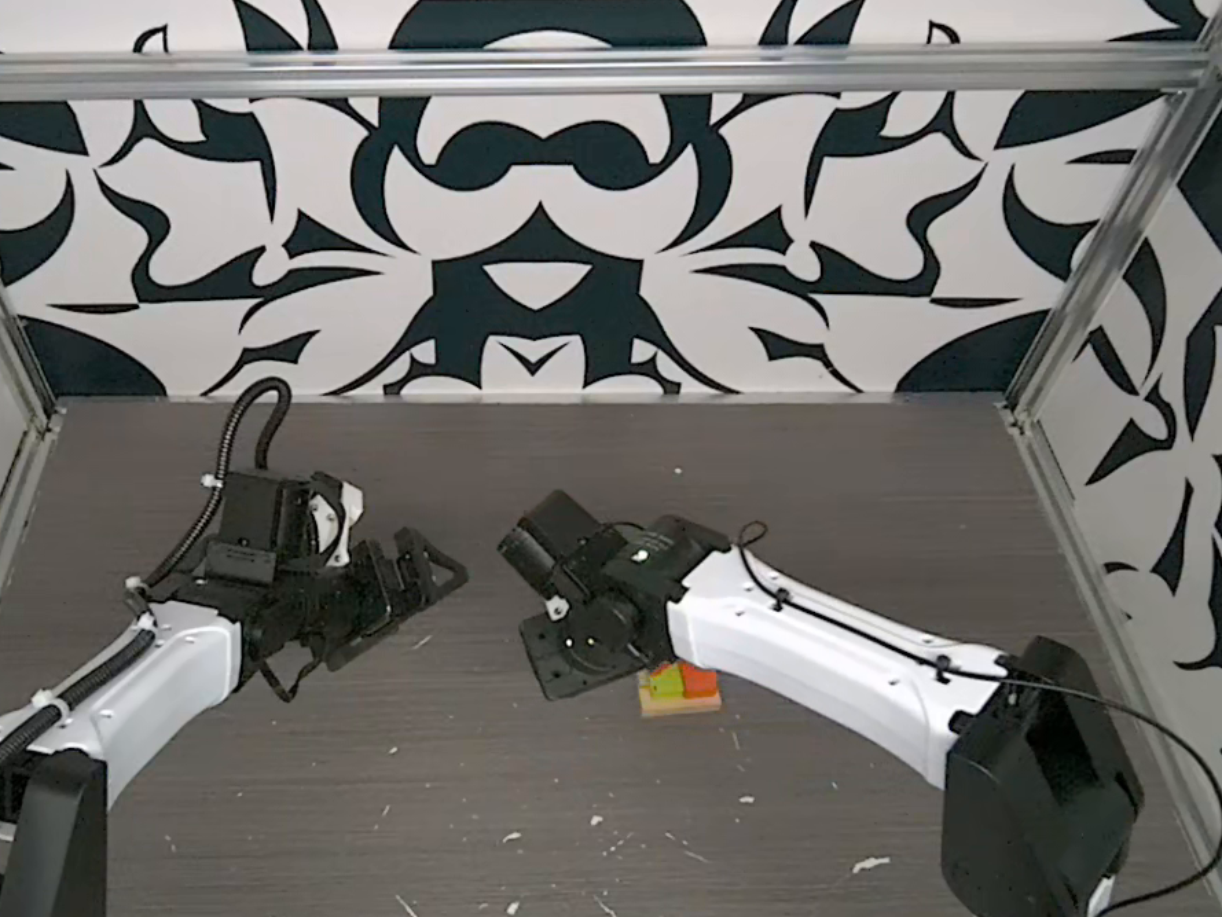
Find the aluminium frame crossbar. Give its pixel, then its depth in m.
(195, 65), 0.966 m
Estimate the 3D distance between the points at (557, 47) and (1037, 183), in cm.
51.2
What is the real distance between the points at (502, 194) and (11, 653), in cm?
68.4
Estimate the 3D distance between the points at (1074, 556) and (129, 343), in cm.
109.2
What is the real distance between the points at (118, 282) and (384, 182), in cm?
32.6
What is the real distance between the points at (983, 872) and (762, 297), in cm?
78.8
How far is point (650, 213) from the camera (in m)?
1.099
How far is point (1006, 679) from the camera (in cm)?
51.1
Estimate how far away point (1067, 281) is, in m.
1.148
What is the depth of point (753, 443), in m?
1.243
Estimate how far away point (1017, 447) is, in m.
1.234
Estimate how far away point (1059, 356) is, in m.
1.194
